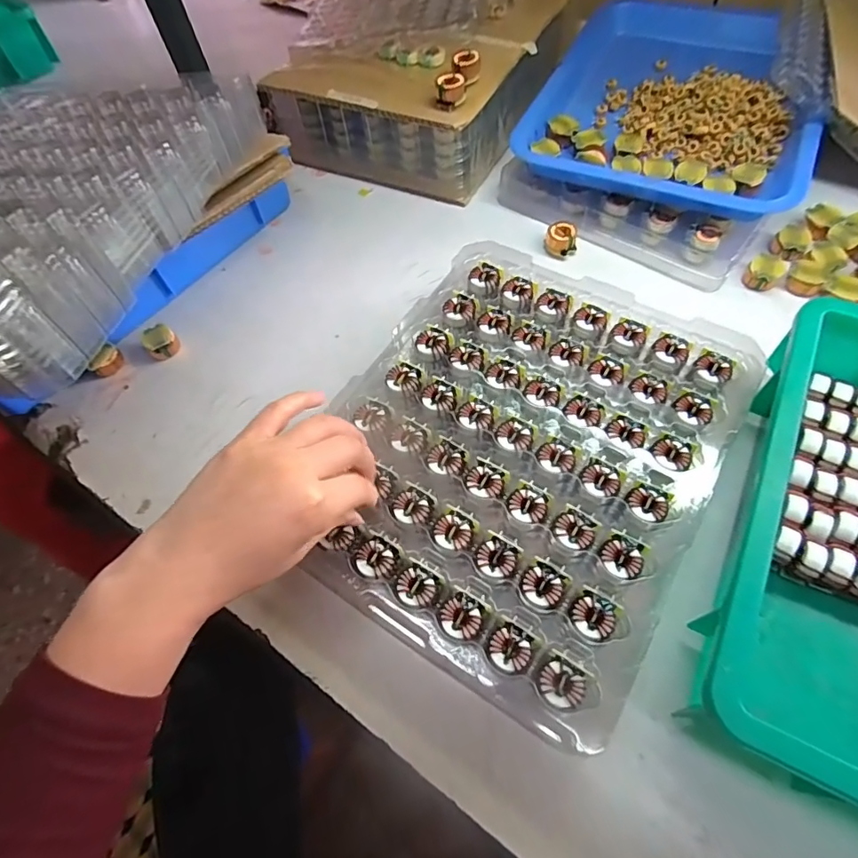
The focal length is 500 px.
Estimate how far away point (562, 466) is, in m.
0.340
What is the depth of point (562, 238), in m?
0.474
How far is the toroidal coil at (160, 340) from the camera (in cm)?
46.4
